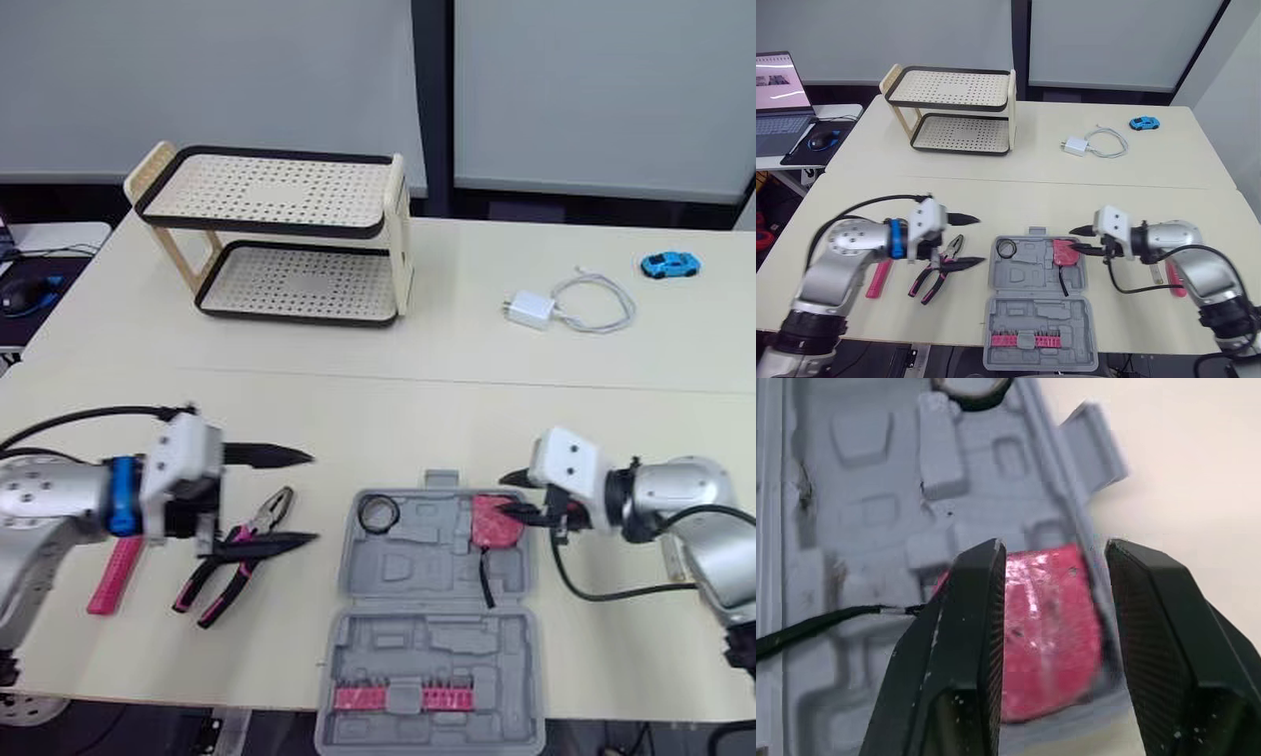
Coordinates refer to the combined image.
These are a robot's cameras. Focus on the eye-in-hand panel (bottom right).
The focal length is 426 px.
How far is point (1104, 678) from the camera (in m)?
0.146
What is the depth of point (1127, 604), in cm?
8.4
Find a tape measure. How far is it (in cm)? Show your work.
Position in the image: (1046, 625)
Endpoints: (1050, 713), (1055, 548)
Span in the image = sqrt((1055 - 1050)^2 + (713 - 548)^2) = 165 px
Physical span: about 5.8 cm
Depth = focal length * physical span / span in the image = 426 * 5.8 / 165 = 15.0 cm
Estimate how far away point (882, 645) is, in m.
0.158
